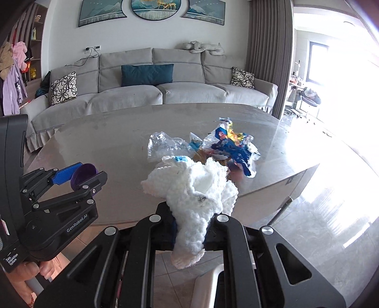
How far is the spot at <121, 227> from me, looking through this camera, in inches? Number only.
8.6
Give the depth of the spot at <220, 51> relative to the camera. Answer in inches. Number only.
69.7
Roughly how far is the spot at <125, 113> from the teal cushion at <147, 74> in the actual scene, in inches? Number only.
43.8
Estimate depth: the teal cushion at <147, 74>. Answer in inches. Number only.
57.7
Estimate the camera's range to the spot at <105, 119>. Answer in inches. Number only.
23.4
